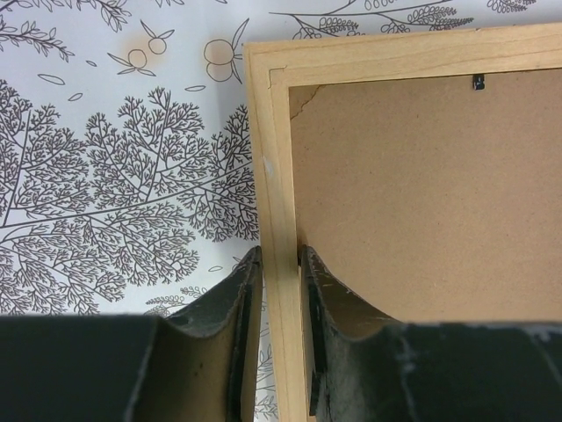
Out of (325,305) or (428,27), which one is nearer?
(325,305)

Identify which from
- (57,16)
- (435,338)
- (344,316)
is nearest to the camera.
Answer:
(435,338)

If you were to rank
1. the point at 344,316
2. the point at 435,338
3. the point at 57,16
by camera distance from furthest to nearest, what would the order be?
1. the point at 57,16
2. the point at 344,316
3. the point at 435,338

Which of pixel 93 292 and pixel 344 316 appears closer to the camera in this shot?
pixel 344 316

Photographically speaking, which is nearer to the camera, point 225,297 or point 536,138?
point 225,297

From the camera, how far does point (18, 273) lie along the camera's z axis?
0.154 m

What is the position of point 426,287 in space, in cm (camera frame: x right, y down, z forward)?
(6.8, 3.7, 16.7)

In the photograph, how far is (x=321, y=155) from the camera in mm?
143

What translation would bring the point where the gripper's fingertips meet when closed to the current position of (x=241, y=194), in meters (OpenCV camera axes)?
(-0.017, -0.027, 0.001)

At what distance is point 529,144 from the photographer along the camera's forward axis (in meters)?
0.145

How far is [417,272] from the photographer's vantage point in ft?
0.540

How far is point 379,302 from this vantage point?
0.169 meters

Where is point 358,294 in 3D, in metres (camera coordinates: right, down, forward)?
(0.035, 0.040, 0.167)

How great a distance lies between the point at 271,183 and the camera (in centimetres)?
13.9

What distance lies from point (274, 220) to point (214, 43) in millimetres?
72

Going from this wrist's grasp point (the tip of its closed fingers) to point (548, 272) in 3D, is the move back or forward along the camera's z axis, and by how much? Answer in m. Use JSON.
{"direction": "forward", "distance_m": 0.019}

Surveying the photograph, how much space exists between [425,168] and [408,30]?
55 millimetres

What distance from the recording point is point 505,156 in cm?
14.7

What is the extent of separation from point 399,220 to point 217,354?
12.5cm

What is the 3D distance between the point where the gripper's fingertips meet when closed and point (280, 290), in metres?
0.017

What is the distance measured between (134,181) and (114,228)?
24mm

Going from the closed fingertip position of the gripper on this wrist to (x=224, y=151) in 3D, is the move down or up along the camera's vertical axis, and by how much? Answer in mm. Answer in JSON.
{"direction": "up", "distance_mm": 45}

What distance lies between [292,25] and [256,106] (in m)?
0.034

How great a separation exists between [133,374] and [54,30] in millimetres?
140

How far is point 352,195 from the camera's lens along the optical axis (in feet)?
0.490

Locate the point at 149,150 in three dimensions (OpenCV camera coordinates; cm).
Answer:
(-5.6, -2.5, 14.0)

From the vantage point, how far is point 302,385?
175 millimetres
